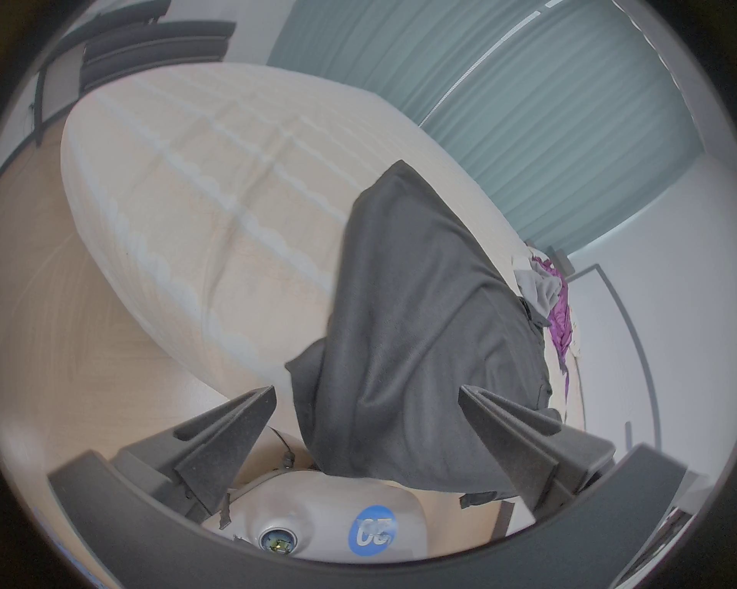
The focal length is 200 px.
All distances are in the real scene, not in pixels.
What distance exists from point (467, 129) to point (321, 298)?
1728 mm

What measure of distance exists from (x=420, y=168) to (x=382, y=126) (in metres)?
0.197

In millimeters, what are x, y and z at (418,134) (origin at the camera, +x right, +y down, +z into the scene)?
(239, -768, 776)

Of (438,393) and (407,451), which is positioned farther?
(438,393)

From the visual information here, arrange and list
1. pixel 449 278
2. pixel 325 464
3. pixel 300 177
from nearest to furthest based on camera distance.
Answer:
pixel 325 464 < pixel 300 177 < pixel 449 278

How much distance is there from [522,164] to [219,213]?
6.084 ft

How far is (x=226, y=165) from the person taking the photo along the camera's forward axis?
0.145 metres

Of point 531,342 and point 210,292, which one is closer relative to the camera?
point 210,292

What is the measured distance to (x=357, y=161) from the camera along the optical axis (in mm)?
280

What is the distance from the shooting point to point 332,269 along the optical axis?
0.539ft

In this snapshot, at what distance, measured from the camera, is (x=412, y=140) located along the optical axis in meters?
0.588

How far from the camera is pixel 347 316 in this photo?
5.81 inches

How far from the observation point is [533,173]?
1.103 meters

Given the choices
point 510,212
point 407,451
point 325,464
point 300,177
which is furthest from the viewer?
point 510,212

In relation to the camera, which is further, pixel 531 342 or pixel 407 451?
pixel 531 342

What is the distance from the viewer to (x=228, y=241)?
0.407 feet

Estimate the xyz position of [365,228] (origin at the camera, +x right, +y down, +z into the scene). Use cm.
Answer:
(-0.3, -6.8, 19.9)

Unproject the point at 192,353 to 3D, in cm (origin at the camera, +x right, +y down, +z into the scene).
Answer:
(-12.6, 4.2, 11.1)

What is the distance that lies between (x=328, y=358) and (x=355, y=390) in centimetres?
2.9

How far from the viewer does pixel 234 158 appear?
0.153 meters

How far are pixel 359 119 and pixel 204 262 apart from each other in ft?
1.702

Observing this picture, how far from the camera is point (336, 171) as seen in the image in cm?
23.4

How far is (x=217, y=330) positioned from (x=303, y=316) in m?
0.058
